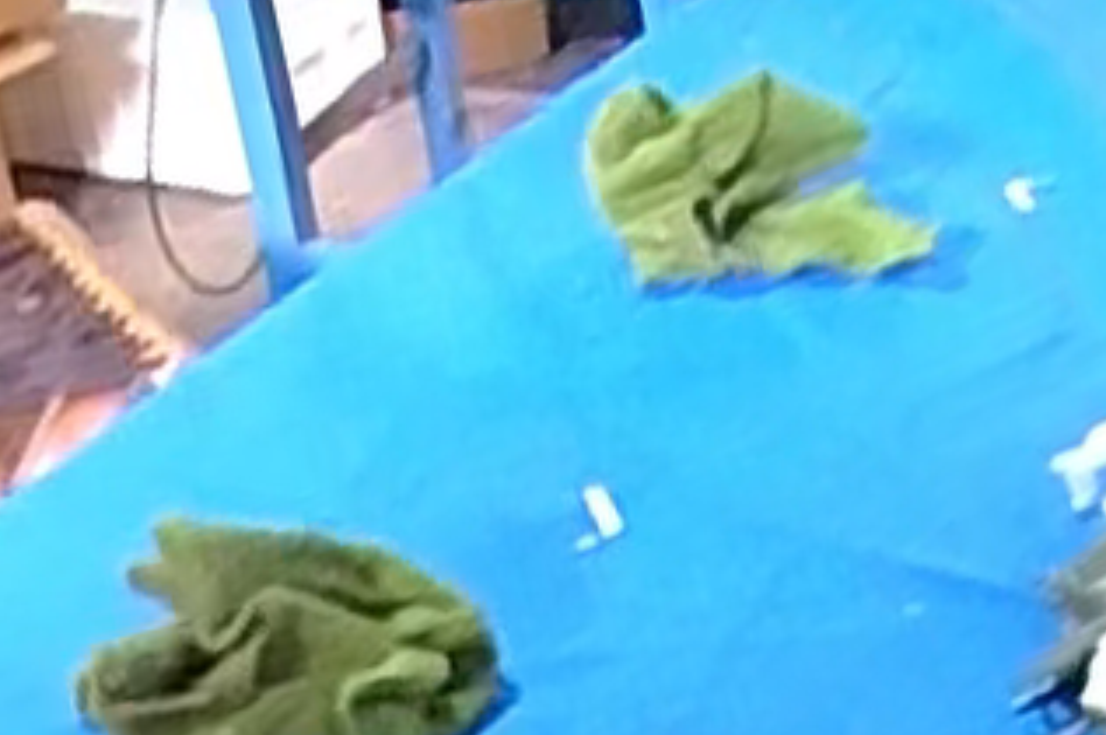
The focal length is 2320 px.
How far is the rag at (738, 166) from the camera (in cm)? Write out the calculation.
Opposite edges: (616, 239), (928, 225)
True span ~ 10.1 cm
Apparent span = sqrt((928 - 616)**2 + (239 - 225)**2) = 312 px
Distance = focal length * true span / apparent span = 2320 * 10.1 / 312 = 75.1 cm
